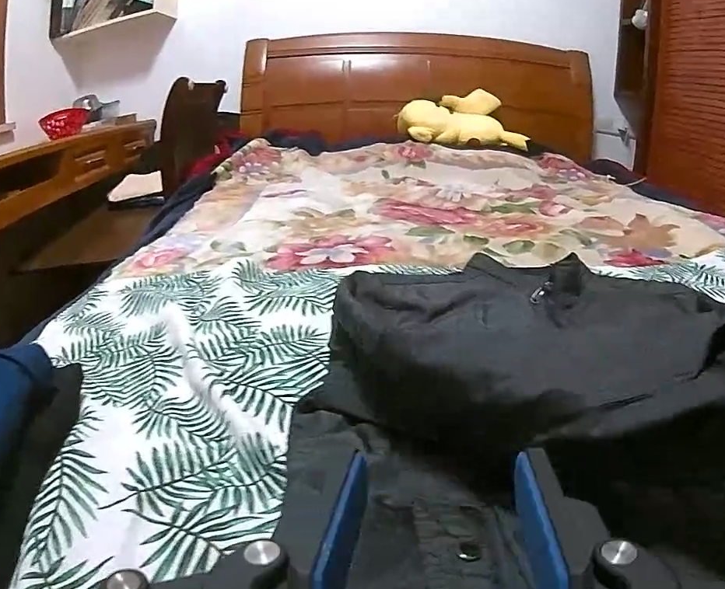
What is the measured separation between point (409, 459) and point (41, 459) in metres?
0.275

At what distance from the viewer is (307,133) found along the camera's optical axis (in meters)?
1.700

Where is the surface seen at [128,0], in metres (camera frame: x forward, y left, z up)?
(1.534, 1.022, 1.223)

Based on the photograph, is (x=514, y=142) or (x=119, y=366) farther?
(x=514, y=142)

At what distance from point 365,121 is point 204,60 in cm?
78.6

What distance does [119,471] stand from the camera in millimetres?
302

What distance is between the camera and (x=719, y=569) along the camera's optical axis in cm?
18.1

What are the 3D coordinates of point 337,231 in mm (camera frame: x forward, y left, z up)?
(905, 50, 119)

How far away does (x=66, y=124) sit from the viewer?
1.497 meters

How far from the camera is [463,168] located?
4.895ft

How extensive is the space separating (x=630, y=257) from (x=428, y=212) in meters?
0.456

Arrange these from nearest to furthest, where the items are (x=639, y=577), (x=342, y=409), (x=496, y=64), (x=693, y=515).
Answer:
1. (x=639, y=577)
2. (x=693, y=515)
3. (x=342, y=409)
4. (x=496, y=64)

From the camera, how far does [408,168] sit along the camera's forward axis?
150.3 cm

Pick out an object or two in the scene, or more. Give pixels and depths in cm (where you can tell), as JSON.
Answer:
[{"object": "black jacket", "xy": [567, 357]}, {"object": "yellow plush toy", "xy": [457, 121], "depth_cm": 166.3}, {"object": "bed", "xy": [200, 366], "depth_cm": 42.9}]

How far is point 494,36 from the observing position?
180.2cm

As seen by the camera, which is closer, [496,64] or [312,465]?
[312,465]

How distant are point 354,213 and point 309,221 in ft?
0.392

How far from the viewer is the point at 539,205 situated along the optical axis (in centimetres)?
111.2
